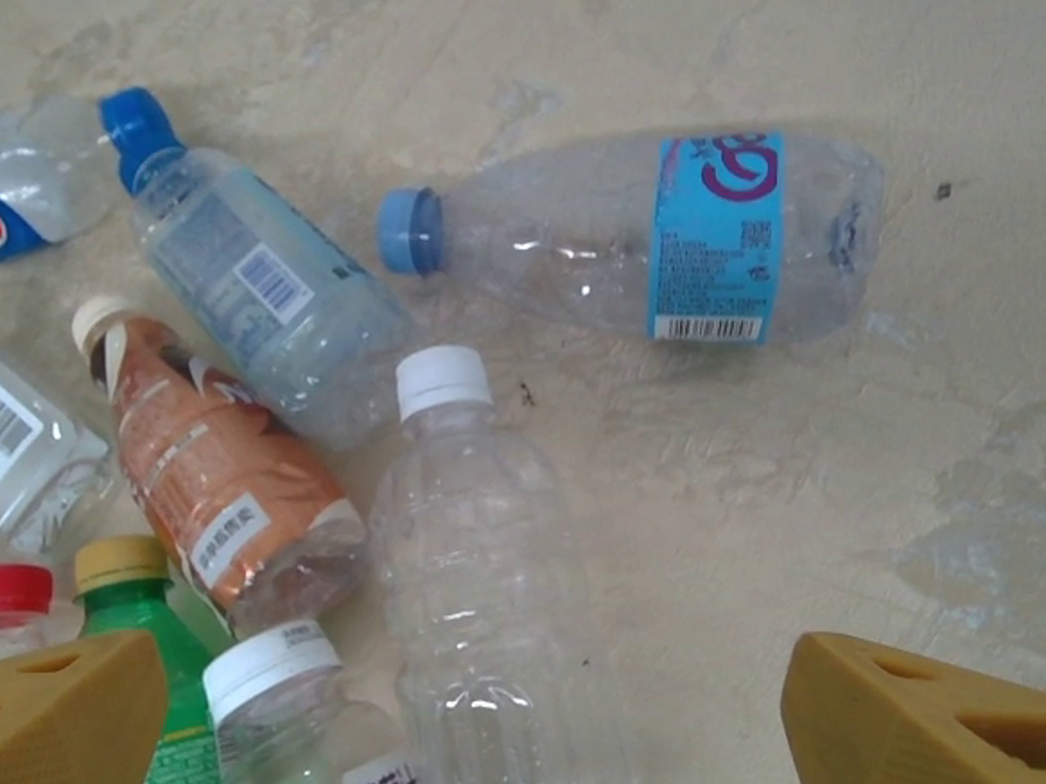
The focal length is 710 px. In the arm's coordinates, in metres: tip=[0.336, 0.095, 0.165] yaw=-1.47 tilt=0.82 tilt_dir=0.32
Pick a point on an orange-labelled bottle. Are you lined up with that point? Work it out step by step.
Orange-labelled bottle: pixel (223, 478)
Going straight down, the gripper lands at: (563, 658)
Error right in the picture ≈ -0.102 m
Error up in the picture ≈ 0.054 m
Picture right, in the arm's axes = (cos(yaw), sin(yaw)) = (cos(-1.47), sin(-1.47)) = (0.101, -0.995)
Picture up, in the arm's axes = (-sin(yaw), cos(yaw)) = (0.995, 0.101)
Move = error right × picture right + error up × picture up = -0.102 × (0.101, -0.995) + 0.054 × (0.995, 0.101) = (0.043, 0.107) m
Goal = tip + move = (0.336, 0.095) + (0.043, 0.107) = (0.379, 0.202) m
Distance to move = √(0.043² + 0.107²) = 0.115 m
Lined up (within 0.02 m)? 0.115 ≥ 0.02, so no
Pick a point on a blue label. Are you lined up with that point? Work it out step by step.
Blue label: pixel (670, 207)
Going straight down, the gripper lands at: (563, 658)
Error right in the picture ≈ 0.038 m
Error up in the picture ≈ 0.130 m
Picture right, in the arm's axes = (cos(yaw), sin(yaw)) = (cos(-1.47), sin(-1.47)) = (0.101, -0.995)
Picture up, in the arm's axes = (-sin(yaw), cos(yaw)) = (0.995, 0.101)
Move = error right × picture right + error up × picture up = 0.038 × (0.101, -0.995) + 0.130 × (0.995, 0.101) = (0.133, -0.025) m
Goal = tip + move = (0.336, 0.095) + (0.133, -0.025) = (0.469, 0.070) m
Distance to move = √(0.133² + (-0.025)²) = 0.135 m
Lined up (within 0.02 m)? 0.135 ≥ 0.02, so no
